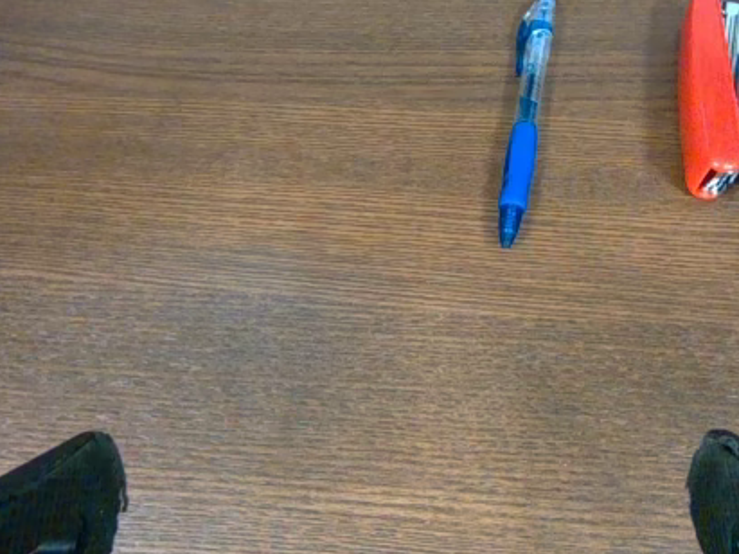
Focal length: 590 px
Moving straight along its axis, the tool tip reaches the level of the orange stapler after 148 mm.
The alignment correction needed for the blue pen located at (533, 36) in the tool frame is 55 mm right and 44 mm up.
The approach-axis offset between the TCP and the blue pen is 213 mm.
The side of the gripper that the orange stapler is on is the right.
